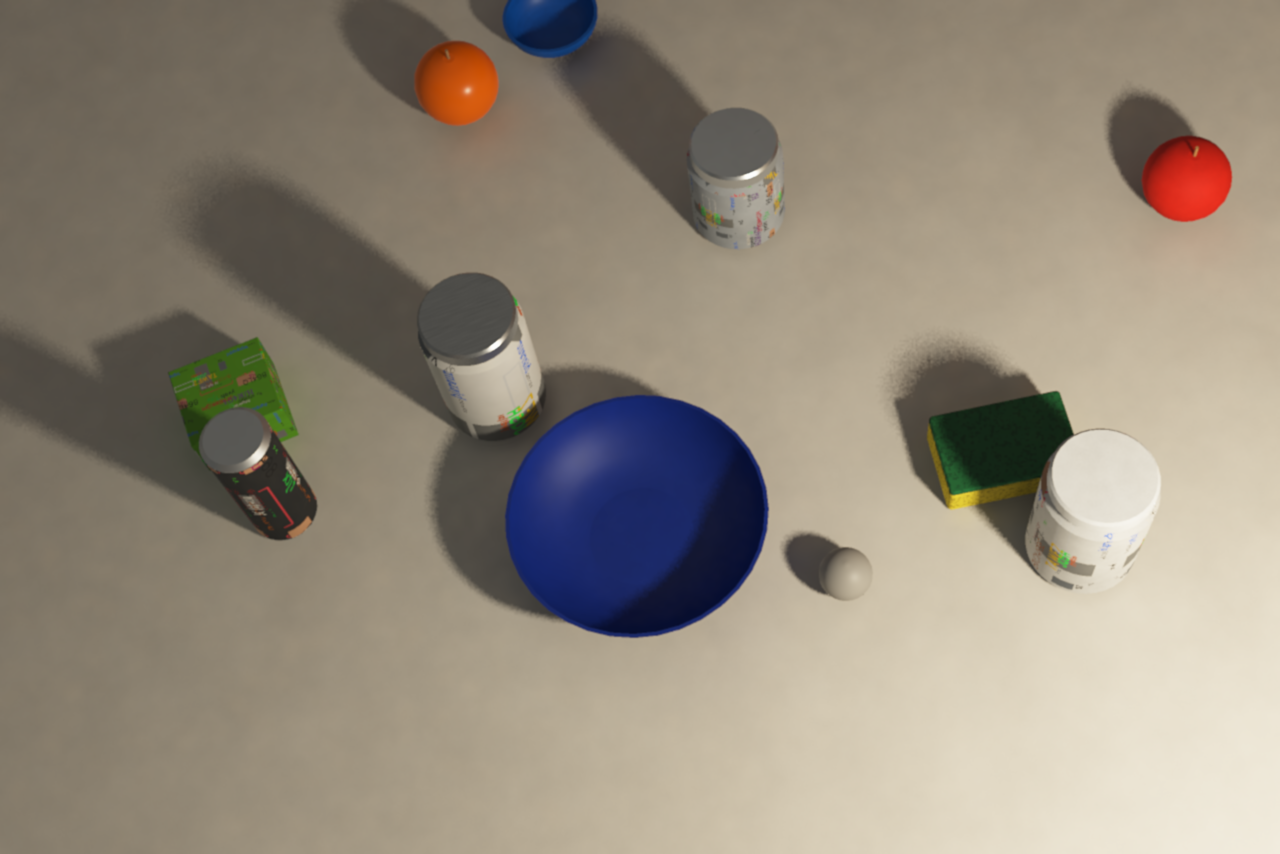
Quick one: is the bowl at (636, 516) under 100 millimeters wide?
Answer: No
Quick one: is the can under 20 millimeters wide?
Answer: No
Quick one: is the jar at (1092, 510) under 50 millimeters wide?
Answer: No
